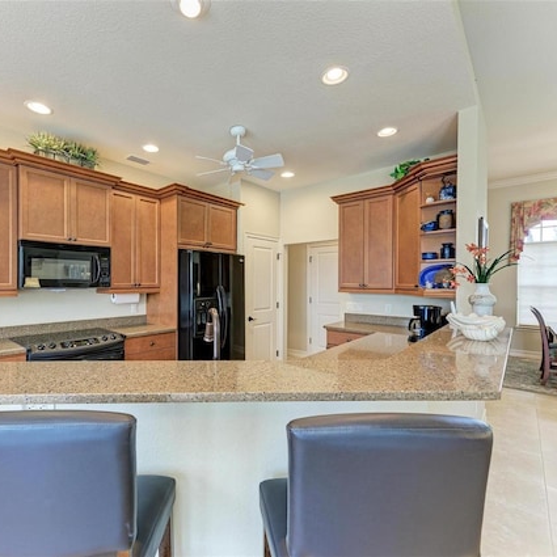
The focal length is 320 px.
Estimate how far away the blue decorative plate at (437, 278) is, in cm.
325.2
